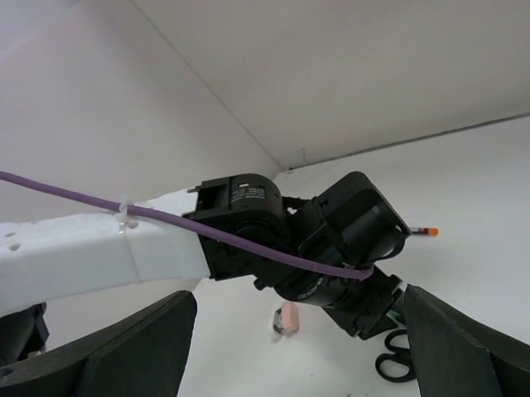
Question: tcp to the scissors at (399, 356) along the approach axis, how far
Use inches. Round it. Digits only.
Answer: 5

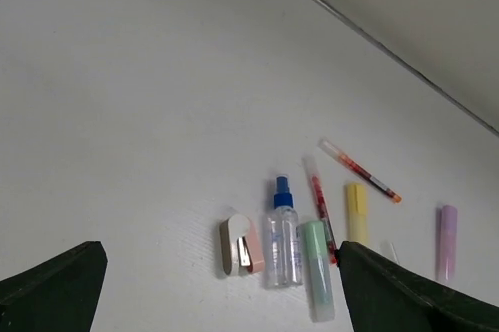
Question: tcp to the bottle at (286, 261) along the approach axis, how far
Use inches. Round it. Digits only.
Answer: 6

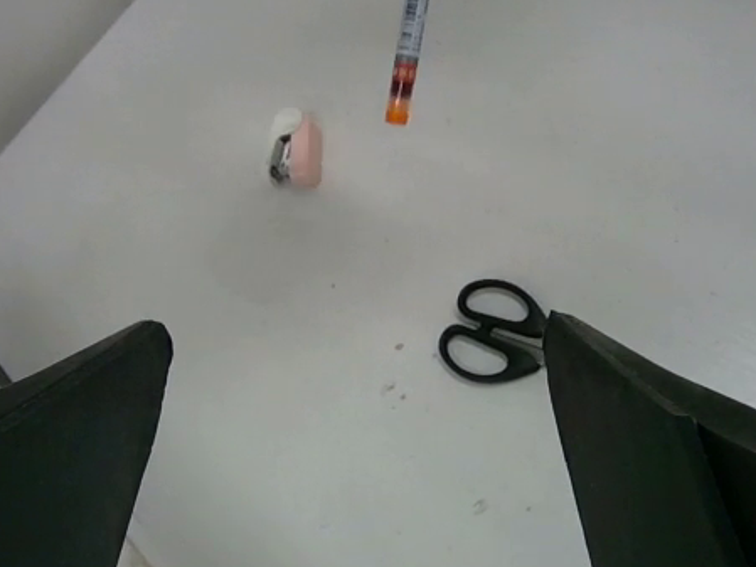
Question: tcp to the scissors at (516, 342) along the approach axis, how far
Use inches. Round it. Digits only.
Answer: 5

